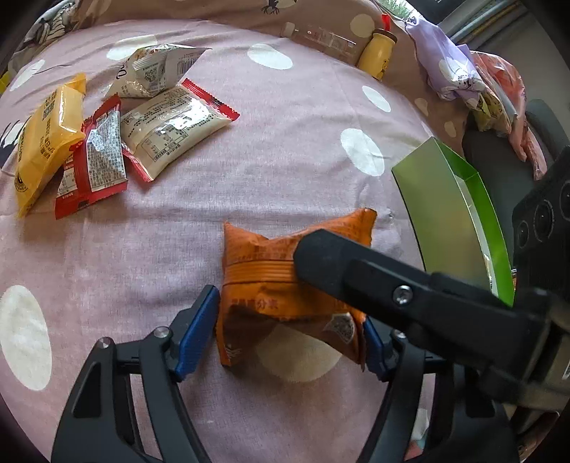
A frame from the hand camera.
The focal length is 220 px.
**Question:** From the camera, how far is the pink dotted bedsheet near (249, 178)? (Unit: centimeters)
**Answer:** 15.2cm.

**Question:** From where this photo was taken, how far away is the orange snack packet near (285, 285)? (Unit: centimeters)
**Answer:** 7.9cm.

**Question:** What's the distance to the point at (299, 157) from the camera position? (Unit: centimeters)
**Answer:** 17.9cm.

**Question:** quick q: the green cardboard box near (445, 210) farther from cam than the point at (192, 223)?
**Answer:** Yes.

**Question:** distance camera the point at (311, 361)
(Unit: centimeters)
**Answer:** 12.0cm.

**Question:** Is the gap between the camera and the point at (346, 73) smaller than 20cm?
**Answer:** No.

